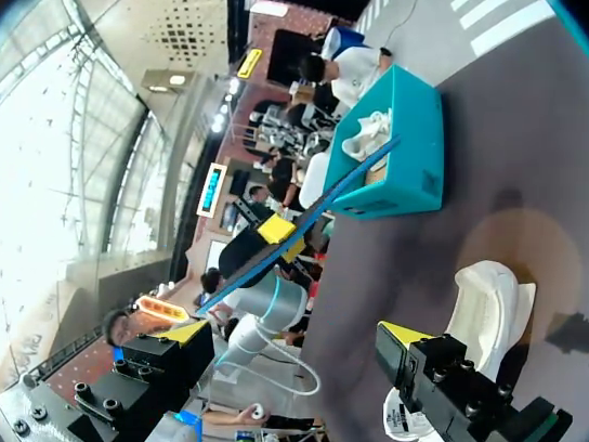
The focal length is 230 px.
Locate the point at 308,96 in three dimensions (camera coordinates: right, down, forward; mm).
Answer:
(303, -2840, 4659)

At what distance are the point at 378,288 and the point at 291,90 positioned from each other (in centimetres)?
536.4

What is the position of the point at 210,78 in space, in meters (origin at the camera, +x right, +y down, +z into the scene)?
(-2.433, -4.260, 5.455)

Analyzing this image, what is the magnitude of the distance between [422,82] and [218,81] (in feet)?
22.72

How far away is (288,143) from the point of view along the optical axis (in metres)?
4.98

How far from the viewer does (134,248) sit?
18.580 feet

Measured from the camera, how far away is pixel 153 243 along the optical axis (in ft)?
20.76

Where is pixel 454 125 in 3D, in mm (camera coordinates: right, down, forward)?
(328, -208, 358)

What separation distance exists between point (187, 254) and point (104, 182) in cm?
357.6

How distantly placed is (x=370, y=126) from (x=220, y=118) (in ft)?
22.70

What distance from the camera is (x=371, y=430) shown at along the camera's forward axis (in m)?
0.31

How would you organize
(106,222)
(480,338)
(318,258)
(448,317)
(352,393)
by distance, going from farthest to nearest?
(106,222) → (318,258) → (352,393) → (448,317) → (480,338)

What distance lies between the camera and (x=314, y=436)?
147.4cm

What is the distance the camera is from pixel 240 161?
6944mm

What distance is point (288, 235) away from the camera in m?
0.21

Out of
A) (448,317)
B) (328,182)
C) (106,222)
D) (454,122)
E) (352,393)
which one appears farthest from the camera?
(106,222)

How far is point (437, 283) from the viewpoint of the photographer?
13.12 inches

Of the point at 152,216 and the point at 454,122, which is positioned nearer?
the point at 454,122

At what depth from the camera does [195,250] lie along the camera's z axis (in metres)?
6.84

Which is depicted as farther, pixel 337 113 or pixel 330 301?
pixel 337 113

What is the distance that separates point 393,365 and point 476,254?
0.30m

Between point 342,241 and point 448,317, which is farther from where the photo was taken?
point 342,241

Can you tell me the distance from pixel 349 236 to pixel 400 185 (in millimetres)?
426
